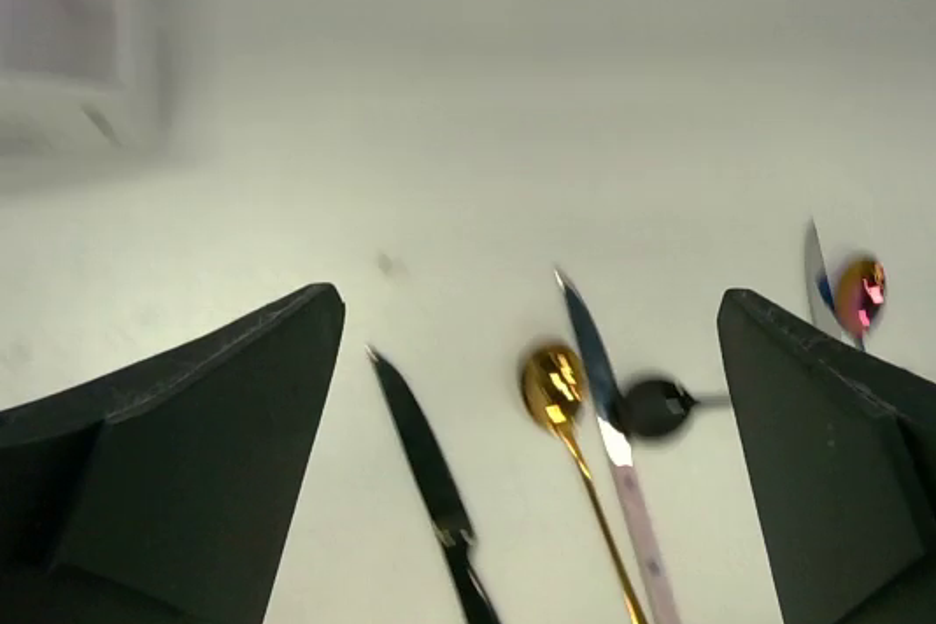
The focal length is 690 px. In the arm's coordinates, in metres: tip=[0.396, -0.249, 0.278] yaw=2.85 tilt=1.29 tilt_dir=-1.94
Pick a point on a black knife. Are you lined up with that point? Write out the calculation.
Black knife: at (453, 528)
Going straight down, the gripper lands at: (432, 428)
Gap right in the picture ≈ 0.014 m
Gap up in the picture ≈ -0.051 m
Picture right, in the arm's axes = (cos(yaw), sin(yaw)) = (cos(2.85), sin(2.85)) = (-0.958, 0.287)
Picture up, in the arm's axes = (-sin(yaw), cos(yaw)) = (-0.287, -0.958)
Move = gap right * picture right + gap up * picture up = 0.014 * (-0.958, 0.287) + (-0.051) * (-0.287, -0.958) = (0.001, 0.053) m
New position = tip + move = (0.396, -0.249) + (0.001, 0.053) = (0.397, -0.196) m
Distance to move = sqrt(0.001^2 + 0.053^2) = 0.053 m
Lined up (within 0.02 m)? 0.053 >= 0.02, so no
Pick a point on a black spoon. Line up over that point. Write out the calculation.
Black spoon: at (656, 405)
Going straight down, the gripper lands at: (432, 428)
Gap right in the picture ≈ 0.124 m
Gap up in the picture ≈ 0.014 m
Picture right, in the arm's axes = (cos(yaw), sin(yaw)) = (cos(2.85), sin(2.85)) = (-0.958, 0.287)
Picture up, in the arm's axes = (-sin(yaw), cos(yaw)) = (-0.287, -0.958)
Move = gap right * picture right + gap up * picture up = 0.124 * (-0.958, 0.287) + 0.014 * (-0.287, -0.958) = (-0.123, 0.022) m
New position = tip + move = (0.396, -0.249) + (-0.123, 0.022) = (0.273, -0.227) m
Distance to move = sqrt((-0.123)^2 + 0.022^2) = 0.125 m
Lined up to begin with (within 0.02 m)? 0.125 >= 0.02, so no
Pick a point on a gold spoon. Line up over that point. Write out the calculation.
Gold spoon: at (554, 382)
Going straight down, the gripper lands at: (432, 428)
Gap right in the picture ≈ 0.064 m
Gap up in the picture ≈ 0.024 m
Picture right, in the arm's axes = (cos(yaw), sin(yaw)) = (cos(2.85), sin(2.85)) = (-0.958, 0.287)
Picture up, in the arm's axes = (-sin(yaw), cos(yaw)) = (-0.287, -0.958)
Move = gap right * picture right + gap up * picture up = 0.064 * (-0.958, 0.287) + 0.024 * (-0.287, -0.958) = (-0.068, -0.005) m
New position = tip + move = (0.396, -0.249) + (-0.068, -0.005) = (0.328, -0.254) m
Distance to move = sqrt((-0.068)^2 + (-0.005)^2) = 0.068 m
Lined up to begin with (within 0.02 m)? 0.068 >= 0.02, so no
